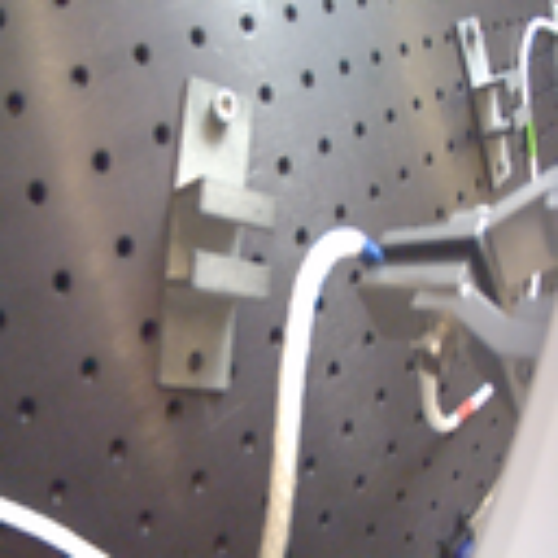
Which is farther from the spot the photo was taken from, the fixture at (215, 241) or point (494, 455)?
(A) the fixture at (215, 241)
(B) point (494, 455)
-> B
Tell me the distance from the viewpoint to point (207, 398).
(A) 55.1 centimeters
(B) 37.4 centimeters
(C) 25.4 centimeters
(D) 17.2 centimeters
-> D
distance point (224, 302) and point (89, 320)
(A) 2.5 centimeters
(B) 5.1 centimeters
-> B
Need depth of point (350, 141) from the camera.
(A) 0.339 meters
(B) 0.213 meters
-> B
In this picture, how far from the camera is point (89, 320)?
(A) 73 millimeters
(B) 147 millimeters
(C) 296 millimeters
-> B
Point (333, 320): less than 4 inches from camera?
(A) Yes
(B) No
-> B
